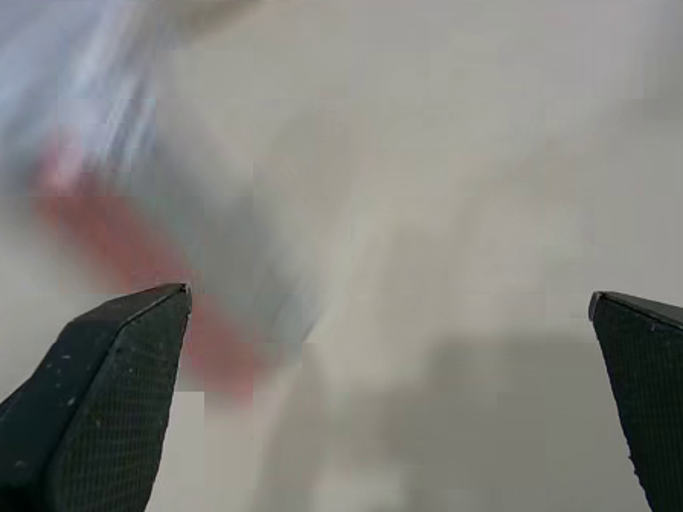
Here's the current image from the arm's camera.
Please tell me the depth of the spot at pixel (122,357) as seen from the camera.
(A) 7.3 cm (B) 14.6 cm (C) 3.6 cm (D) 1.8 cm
(A)
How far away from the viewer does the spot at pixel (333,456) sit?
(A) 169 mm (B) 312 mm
(A)
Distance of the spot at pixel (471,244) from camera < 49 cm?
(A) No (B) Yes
(B)
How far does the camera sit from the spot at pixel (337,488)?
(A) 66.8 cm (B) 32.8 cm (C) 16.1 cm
(C)
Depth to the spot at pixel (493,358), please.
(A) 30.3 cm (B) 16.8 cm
(B)
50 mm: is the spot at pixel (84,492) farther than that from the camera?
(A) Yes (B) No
(A)
